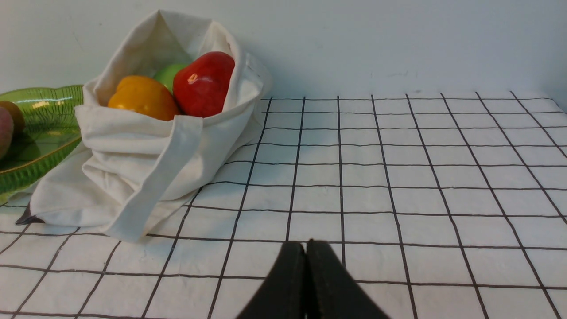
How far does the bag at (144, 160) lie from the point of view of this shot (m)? 0.382m.
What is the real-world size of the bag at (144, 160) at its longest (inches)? 10.1in.
